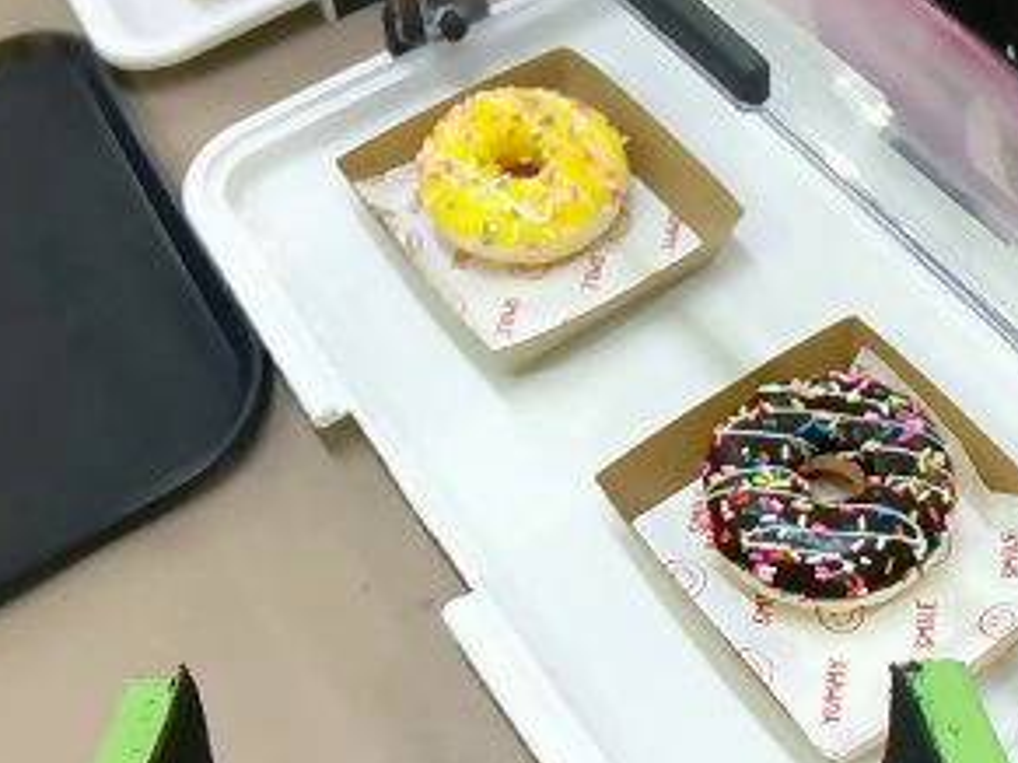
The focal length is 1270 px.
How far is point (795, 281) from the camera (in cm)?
53.4
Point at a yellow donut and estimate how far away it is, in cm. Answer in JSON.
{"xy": [522, 173], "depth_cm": 55.6}
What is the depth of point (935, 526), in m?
0.43
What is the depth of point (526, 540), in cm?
46.6
